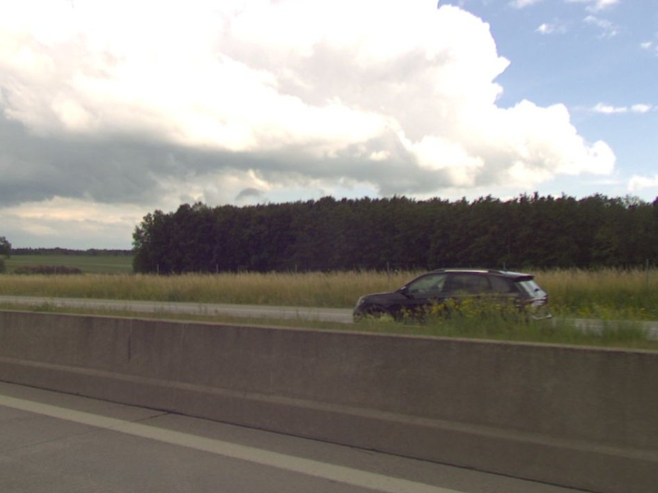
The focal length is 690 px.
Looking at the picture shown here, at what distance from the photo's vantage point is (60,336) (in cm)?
801

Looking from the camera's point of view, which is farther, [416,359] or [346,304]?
[346,304]

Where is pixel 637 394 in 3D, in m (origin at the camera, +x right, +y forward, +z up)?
(1.92, 4.75, -0.92)

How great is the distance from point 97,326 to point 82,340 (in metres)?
0.26

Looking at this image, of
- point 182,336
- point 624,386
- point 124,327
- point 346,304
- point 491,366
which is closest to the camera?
point 624,386

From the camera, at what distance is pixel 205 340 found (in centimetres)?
676

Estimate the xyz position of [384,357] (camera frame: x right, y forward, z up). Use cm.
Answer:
(42, 572, -87)

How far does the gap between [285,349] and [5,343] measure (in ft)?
15.1

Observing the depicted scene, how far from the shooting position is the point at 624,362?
487 cm

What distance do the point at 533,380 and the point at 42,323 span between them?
5901mm

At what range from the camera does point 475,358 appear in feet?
17.5

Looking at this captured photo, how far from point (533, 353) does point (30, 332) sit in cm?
615

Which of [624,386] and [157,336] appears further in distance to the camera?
[157,336]

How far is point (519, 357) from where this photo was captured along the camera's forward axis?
519 cm

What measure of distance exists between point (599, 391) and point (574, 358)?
245 mm

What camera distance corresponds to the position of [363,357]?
19.0ft

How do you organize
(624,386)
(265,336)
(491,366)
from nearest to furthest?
(624,386), (491,366), (265,336)

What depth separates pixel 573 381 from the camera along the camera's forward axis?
16.4 feet

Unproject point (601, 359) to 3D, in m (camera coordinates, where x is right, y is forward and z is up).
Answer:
(1.77, 4.92, -0.73)

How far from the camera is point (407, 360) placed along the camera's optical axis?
5652 millimetres

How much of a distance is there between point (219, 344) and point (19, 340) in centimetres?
346

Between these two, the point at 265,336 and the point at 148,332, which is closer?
the point at 265,336

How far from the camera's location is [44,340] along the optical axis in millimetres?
8221
